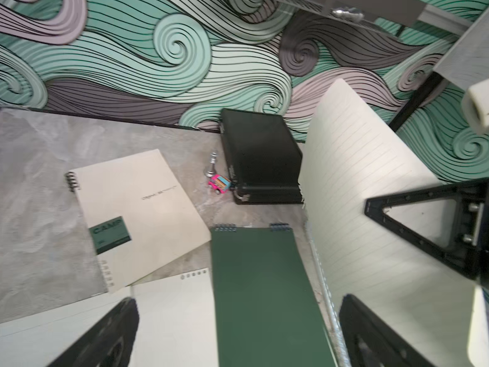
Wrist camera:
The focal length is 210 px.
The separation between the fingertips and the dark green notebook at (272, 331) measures 306 mm.
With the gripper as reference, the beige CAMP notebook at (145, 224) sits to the left.
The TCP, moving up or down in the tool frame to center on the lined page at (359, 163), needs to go 13 mm up.
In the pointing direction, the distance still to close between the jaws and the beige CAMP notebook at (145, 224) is 262 mm.
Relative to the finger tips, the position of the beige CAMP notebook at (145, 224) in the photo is higher.
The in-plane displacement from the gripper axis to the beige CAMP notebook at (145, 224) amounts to 176 mm left and 157 mm down.
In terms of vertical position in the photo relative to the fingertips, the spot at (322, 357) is further down.
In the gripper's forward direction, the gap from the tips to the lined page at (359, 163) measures 127 mm.
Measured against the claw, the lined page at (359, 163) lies right.
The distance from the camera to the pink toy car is 477 mm.
